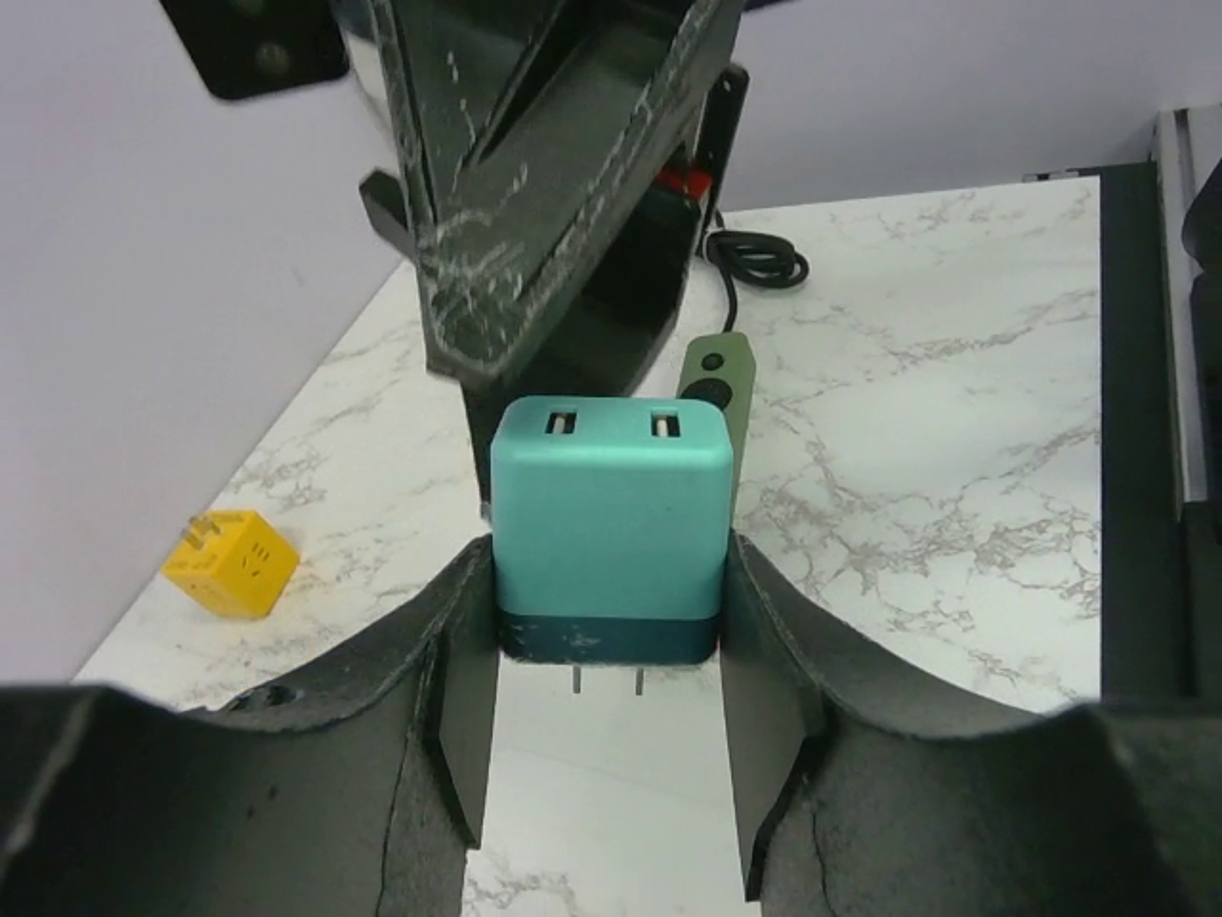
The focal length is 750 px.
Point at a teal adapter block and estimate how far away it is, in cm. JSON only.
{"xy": [613, 488], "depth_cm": 12.1}
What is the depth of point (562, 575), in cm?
12.7
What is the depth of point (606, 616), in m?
0.130
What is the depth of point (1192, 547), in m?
0.365
